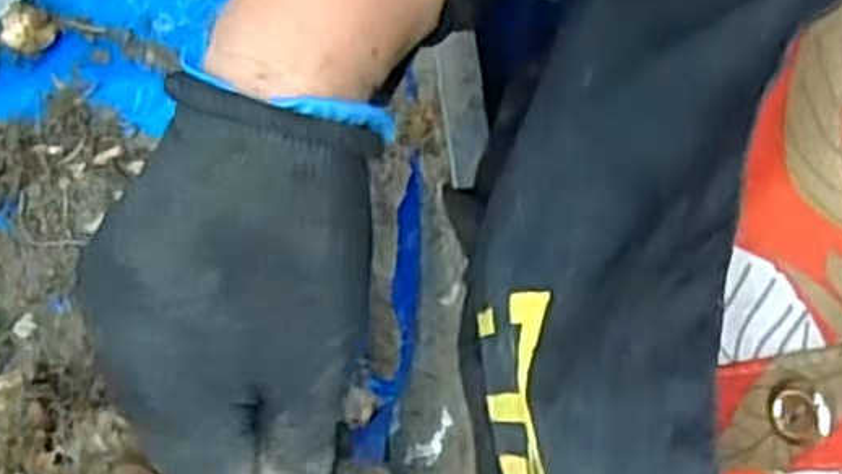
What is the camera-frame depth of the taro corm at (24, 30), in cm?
46.8
